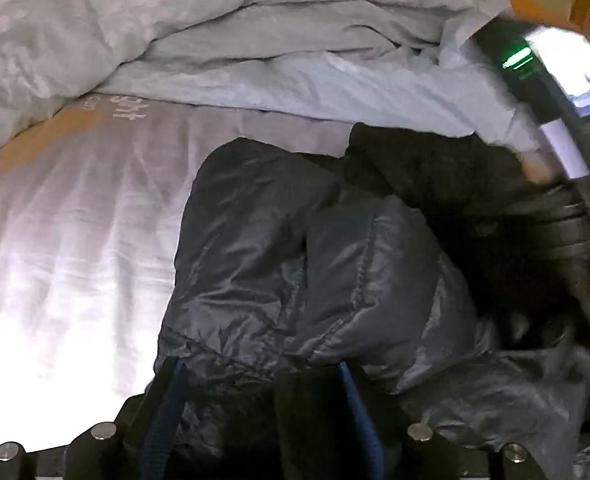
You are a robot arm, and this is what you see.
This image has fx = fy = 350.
### In terms of depth, which comes first from the camera: the spot at <199, 32> or the spot at <60, 149>?
The spot at <60, 149>.

### depth check: the spot at <5, 282> vs the spot at <117, 67>, which is farther
The spot at <117, 67>.

### What's the camera's distance to the spot at <376, 355>, in cm? A rough figure will do.
12 cm.

### please estimate depth for the spot at <405, 63>
Report lengths in cm. A rough figure will do.
39 cm.

### Tell me how far it is between the spot at <117, 67> and the spot at <199, 32>. Report lengths in cm. A rough figure will do.
11 cm.

### How far away from the viewer does the spot at <72, 141> sit, in cm? A rough figure will do.
29 cm.

### Distance from the spot at <60, 149> to the spot at <376, 355>, in cm? A rough figure will do.
34 cm.

